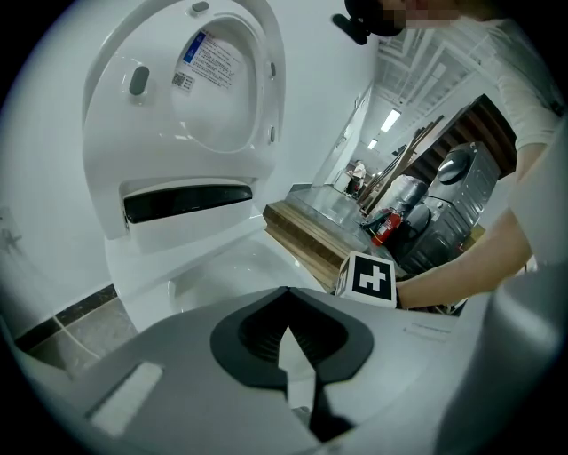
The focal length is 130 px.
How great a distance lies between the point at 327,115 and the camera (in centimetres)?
94.7

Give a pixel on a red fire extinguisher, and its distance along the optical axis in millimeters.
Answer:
[383, 226], 1259 millimeters

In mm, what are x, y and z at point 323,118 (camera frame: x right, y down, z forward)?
(311, -880, 916)

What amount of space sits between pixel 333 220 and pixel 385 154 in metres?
3.895

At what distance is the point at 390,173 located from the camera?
86.89 inches

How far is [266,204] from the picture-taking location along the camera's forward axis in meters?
1.090

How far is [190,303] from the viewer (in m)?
0.269

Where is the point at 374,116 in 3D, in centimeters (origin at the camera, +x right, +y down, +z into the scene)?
(202.0, -247.9, 223.6)

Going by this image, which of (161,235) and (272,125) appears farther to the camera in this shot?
(272,125)

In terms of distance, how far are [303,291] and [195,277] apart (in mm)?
343

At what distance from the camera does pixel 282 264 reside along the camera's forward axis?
0.377 m

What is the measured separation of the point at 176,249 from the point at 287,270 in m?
0.278

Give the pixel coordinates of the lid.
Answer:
[205, 97]

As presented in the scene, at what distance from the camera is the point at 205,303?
31.7 centimetres

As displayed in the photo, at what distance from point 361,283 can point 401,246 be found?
1677 millimetres

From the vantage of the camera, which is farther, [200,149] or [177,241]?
[177,241]

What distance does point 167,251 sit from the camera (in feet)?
0.612

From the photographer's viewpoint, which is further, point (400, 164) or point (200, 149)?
point (400, 164)

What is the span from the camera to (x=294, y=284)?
36.0 cm
